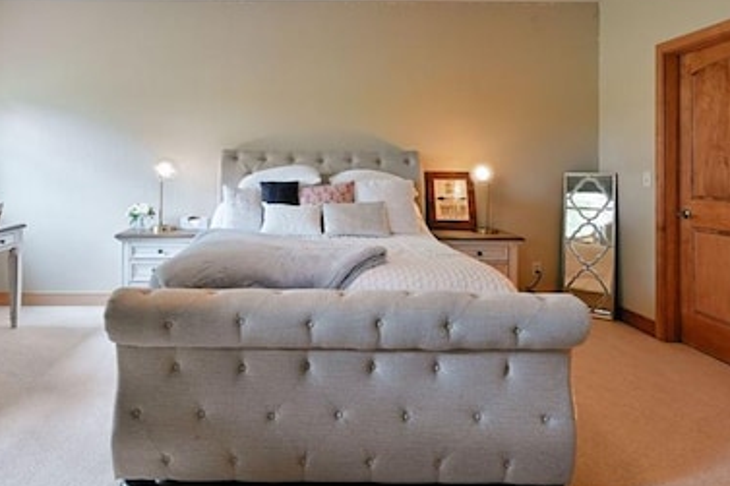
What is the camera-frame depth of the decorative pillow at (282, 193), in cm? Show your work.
Edges: (260, 193), (299, 193)
Real size parallel to the image plane ≈ 30.0 cm
Size in the image = 299 − 260 = 39 px
Focal length ≈ 520 px
Distance = focal length × real size ÷ size in the image = 520 × 30.0 ÷ 39 = 400.0 cm
